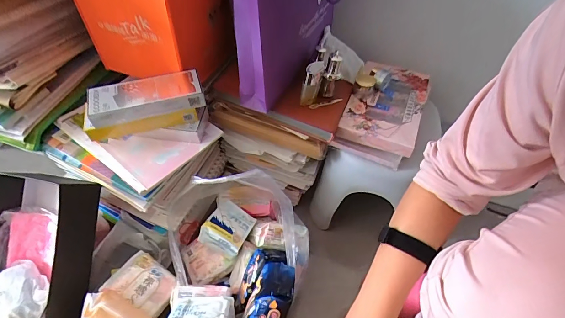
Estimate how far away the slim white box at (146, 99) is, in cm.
54.6
